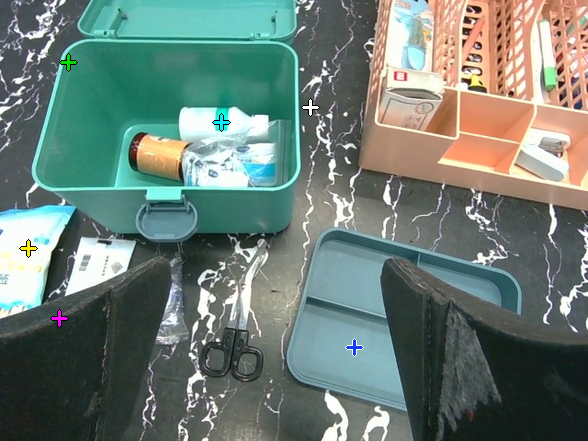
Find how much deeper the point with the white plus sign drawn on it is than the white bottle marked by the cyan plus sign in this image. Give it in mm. It's 66 millimetres deeper.
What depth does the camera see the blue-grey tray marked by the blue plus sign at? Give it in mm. I'd estimate 366 millimetres.
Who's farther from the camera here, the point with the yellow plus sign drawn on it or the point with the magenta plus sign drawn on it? I'd go with the point with the yellow plus sign drawn on it.
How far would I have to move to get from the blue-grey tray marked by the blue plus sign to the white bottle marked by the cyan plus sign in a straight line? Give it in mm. About 279 millimetres, straight-line.
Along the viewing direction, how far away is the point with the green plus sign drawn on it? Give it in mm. It's 327 millimetres away.
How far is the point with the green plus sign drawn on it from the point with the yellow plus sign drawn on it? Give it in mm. Around 187 millimetres.
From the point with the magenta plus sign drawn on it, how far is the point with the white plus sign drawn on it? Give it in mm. My estimate is 429 millimetres.
